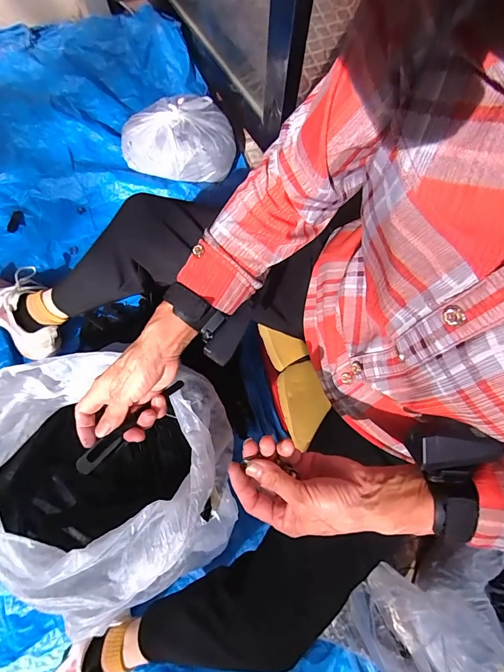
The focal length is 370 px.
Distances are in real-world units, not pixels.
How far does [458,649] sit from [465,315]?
2.348 ft

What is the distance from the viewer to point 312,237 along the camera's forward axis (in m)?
0.395

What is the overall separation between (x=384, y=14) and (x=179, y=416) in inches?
16.27

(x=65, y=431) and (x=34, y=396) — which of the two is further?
(x=65, y=431)

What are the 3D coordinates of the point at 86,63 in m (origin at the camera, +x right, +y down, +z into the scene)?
(-0.455, -0.752, 1.008)

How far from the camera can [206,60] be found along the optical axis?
931 mm

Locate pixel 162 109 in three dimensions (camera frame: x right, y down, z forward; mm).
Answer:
(-225, -570, 921)

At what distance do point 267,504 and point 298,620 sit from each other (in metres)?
0.259

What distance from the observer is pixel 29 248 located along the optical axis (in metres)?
0.881

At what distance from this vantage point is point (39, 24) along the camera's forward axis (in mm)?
1051

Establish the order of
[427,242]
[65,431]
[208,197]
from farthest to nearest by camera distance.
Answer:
[208,197], [65,431], [427,242]

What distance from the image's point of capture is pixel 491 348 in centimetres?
20.2

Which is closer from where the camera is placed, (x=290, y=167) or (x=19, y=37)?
(x=290, y=167)

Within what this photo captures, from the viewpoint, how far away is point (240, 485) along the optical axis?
327 millimetres

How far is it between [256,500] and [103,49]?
1222mm

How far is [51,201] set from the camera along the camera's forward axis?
92.1cm

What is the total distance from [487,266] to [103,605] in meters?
0.463

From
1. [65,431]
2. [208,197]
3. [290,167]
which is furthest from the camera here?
[208,197]

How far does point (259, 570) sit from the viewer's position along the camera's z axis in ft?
1.774

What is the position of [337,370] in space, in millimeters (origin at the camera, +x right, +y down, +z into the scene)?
(95, 38, 408)

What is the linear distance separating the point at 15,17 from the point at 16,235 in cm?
65.6

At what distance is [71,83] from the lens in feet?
3.321

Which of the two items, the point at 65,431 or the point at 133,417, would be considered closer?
the point at 133,417
